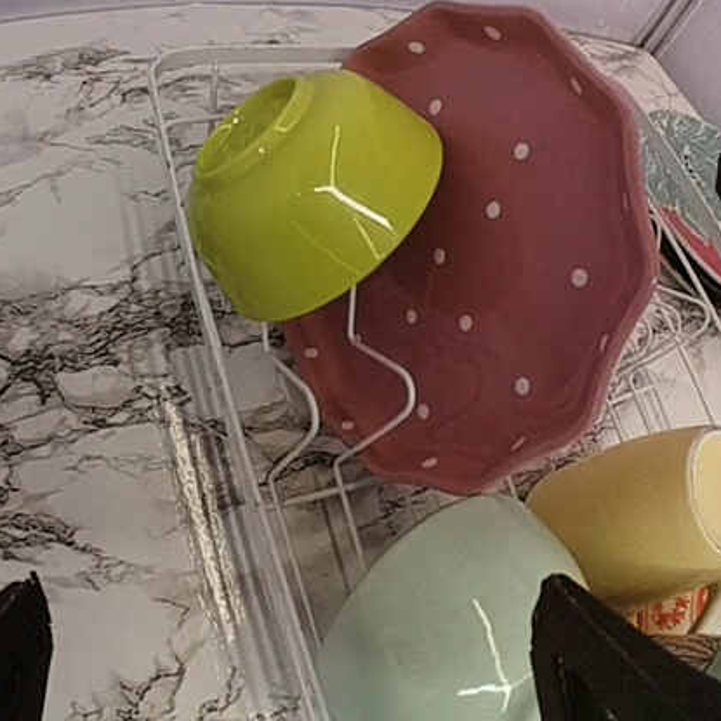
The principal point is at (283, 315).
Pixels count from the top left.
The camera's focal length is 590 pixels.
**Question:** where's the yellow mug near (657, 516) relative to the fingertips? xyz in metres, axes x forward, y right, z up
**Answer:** (0.094, 0.144, -0.025)

